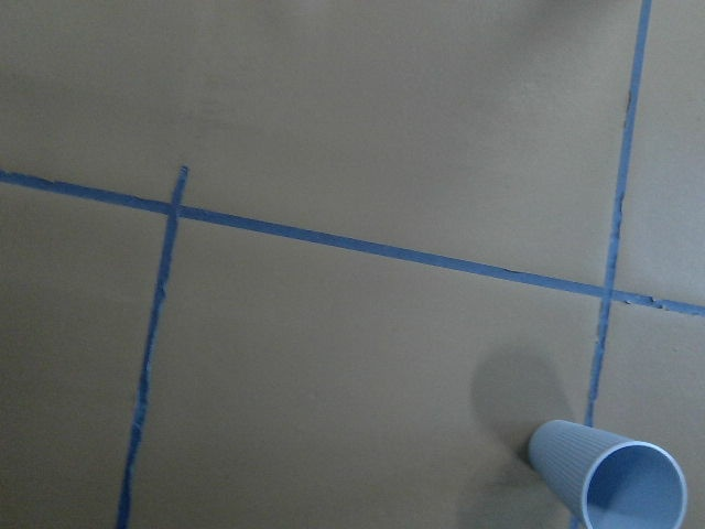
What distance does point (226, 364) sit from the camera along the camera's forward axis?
436mm

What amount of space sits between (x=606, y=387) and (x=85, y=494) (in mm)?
469

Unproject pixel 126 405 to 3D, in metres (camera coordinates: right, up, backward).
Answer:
(-0.188, -0.114, -0.425)

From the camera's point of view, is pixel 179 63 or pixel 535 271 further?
pixel 535 271

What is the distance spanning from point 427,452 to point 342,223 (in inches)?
8.61

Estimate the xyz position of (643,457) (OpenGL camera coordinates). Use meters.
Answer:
(0.225, -0.147, -0.395)

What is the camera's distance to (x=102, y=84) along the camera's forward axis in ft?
1.399

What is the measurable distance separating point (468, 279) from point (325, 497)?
230 millimetres

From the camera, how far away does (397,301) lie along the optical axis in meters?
0.457

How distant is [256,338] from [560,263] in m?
0.287

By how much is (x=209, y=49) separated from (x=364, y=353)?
29.5cm

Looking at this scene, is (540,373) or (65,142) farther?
(540,373)

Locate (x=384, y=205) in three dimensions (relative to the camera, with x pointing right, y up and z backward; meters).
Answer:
(0.029, 0.055, -0.457)

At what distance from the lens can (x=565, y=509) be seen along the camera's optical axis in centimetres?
47.6

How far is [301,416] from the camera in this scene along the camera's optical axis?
17.47 inches

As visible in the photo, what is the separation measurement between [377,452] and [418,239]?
0.192m

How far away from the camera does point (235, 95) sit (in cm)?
44.1

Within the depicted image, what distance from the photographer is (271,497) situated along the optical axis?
439mm

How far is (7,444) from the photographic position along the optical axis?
412 mm

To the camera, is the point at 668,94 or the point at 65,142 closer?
the point at 65,142

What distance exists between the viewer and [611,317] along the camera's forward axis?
1.596ft
